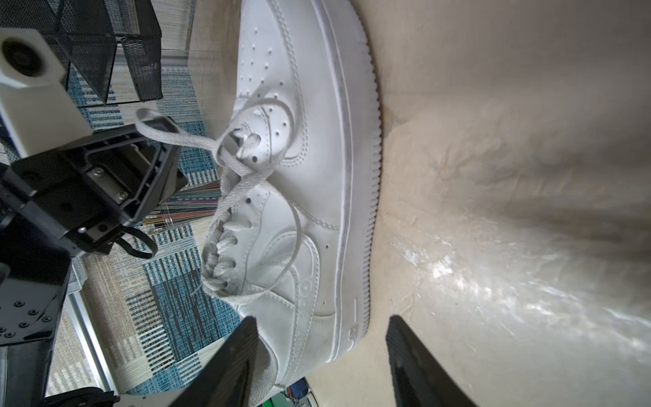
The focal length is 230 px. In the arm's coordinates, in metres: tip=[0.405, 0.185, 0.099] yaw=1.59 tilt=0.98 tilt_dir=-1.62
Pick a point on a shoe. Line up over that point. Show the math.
Shoe: pixel (285, 255)
Where the gripper would land: (430, 259)
Gap right in the image ≈ -0.058 m
Gap up in the image ≈ -0.004 m
Image right, in the arm's axes = (cos(yaw), sin(yaw)) = (cos(1.59), sin(1.59)) = (-0.019, 1.000)
Image up, in the arm's axes = (-sin(yaw), cos(yaw)) = (-1.000, -0.019)
Move = gap right × image right + gap up × image up = -0.058 × (-0.019, 1.000) + (-0.004) × (-1.000, -0.019) = (0.005, -0.058) m
Target = tip + move = (0.405, 0.185) + (0.005, -0.058) = (0.410, 0.127) m
Length of the move = √(0.005² + (-0.058)²) = 0.058 m
Lined up before the move (within 0.02 m)? 0.058 ≥ 0.02, so no
